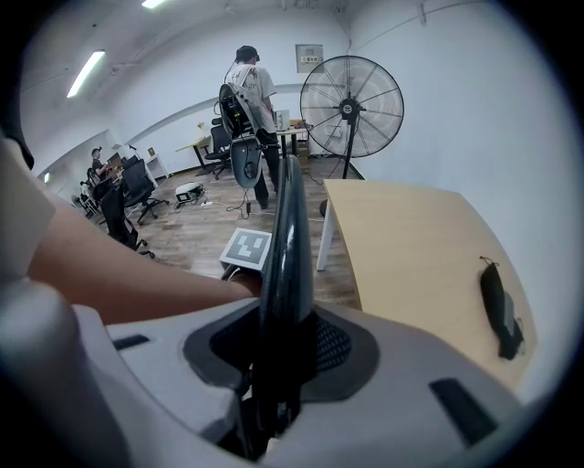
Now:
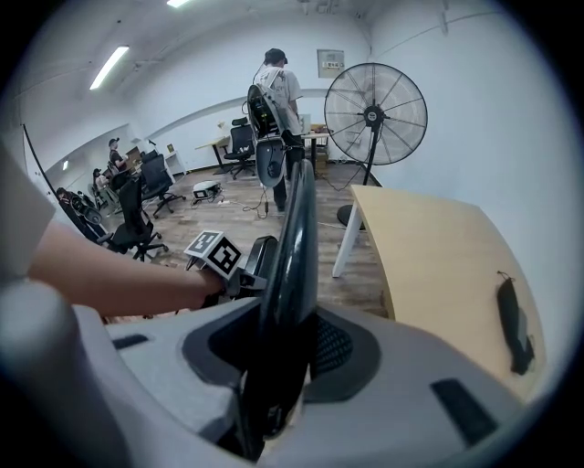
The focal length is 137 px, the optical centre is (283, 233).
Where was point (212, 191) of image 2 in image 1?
[194, 193]
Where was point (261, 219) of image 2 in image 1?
[244, 219]
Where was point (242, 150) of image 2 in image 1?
[223, 149]
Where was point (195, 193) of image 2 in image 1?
[178, 196]
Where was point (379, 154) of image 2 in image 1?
[356, 147]
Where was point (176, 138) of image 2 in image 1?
[156, 141]
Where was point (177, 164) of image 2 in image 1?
[159, 168]
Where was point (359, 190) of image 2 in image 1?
[331, 185]
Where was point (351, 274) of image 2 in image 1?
[335, 267]
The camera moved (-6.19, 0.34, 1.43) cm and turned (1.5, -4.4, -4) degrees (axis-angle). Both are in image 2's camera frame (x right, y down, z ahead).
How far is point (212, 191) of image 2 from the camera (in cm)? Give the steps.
In image 1: (194, 193)
Lens distortion: too large to triangulate
Depth ≈ 223.9 cm
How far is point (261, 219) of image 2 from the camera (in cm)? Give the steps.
In image 1: (244, 219)
Lens distortion: small
Corrected for the turn = (244, 219) rotated by (-1.5, 4.4, 4) degrees = (256, 221)
Parallax in x = 256 - 261 = -5 px, too small to triangulate
Depth ≈ 167.7 cm
